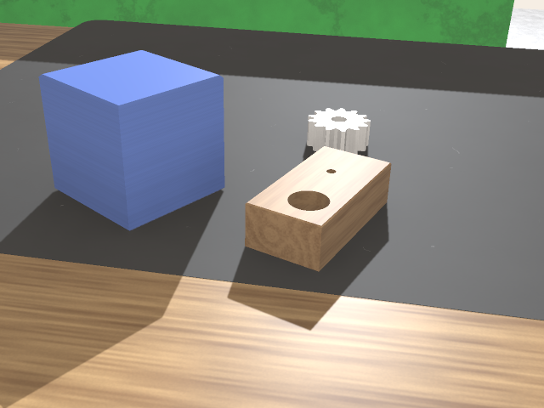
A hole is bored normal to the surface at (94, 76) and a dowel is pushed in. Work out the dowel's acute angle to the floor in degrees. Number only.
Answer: 90
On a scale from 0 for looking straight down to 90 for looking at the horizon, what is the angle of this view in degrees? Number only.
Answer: 62
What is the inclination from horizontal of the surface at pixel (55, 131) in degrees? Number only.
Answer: 90
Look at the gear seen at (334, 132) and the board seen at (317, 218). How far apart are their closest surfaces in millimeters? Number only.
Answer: 33
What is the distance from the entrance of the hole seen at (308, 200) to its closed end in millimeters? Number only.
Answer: 6
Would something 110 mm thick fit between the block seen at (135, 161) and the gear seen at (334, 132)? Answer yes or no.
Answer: no
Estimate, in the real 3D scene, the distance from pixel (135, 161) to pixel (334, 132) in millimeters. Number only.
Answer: 118
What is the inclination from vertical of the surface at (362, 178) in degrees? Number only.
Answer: 90
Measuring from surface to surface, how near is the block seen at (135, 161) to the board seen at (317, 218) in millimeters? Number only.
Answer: 34
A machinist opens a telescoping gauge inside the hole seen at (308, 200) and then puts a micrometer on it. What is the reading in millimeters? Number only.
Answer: 17
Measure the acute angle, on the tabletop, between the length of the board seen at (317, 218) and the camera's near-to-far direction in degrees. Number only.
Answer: 30
